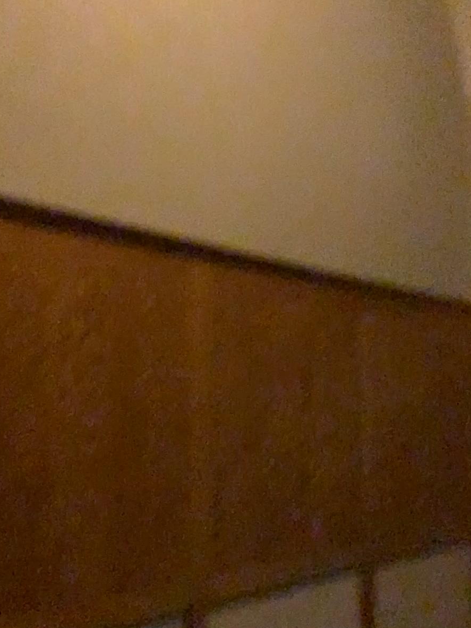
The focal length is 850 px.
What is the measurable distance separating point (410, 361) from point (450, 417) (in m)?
0.56

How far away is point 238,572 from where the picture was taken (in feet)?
11.0

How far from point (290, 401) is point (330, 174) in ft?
3.71

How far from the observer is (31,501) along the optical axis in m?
2.56

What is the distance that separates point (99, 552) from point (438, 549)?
2496 mm

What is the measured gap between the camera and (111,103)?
298 cm

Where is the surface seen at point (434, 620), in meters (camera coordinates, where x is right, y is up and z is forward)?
(1.06, -1.65, 4.63)

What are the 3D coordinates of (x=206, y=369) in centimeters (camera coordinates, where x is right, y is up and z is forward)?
(-11, -21, 325)

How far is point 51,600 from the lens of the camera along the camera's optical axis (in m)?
2.61

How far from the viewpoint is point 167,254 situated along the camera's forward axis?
312 cm

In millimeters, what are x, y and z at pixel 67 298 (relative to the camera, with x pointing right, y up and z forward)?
(-544, 52, 2732)

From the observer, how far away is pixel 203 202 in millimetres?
3330

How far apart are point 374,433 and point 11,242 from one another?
2.24 metres

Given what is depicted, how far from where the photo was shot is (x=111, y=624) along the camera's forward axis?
2.81m

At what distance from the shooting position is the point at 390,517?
4.26 metres

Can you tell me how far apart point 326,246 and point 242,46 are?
971 mm

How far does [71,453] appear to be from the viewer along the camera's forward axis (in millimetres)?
2700
